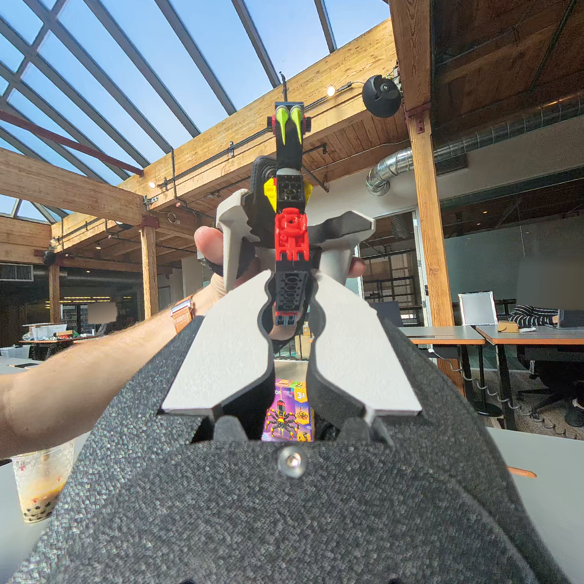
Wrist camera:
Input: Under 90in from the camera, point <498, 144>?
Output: Nope
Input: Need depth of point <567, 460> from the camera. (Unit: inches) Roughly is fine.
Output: It's roughly 18in from the lens.
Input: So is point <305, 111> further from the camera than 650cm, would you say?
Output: Nope
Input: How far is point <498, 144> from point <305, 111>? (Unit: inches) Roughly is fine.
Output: My estimate is 100in.
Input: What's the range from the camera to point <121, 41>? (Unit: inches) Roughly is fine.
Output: Estimated at 131in.
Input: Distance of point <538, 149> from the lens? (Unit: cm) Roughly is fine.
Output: It's about 301cm away.
